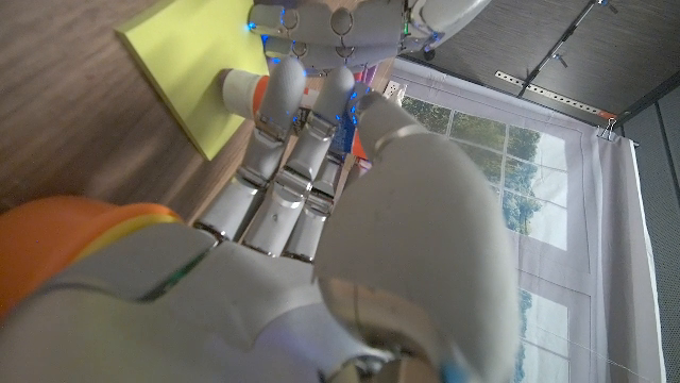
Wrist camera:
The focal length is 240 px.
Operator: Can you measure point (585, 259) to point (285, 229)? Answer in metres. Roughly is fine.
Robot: Roughly 0.97 metres.
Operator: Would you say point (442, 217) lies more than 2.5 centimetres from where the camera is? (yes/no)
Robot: Yes.
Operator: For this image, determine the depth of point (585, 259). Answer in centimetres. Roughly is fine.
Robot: Roughly 71 centimetres.
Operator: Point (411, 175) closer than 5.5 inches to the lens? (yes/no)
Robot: Yes.
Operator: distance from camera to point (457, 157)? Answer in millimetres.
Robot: Roughly 61 millimetres.
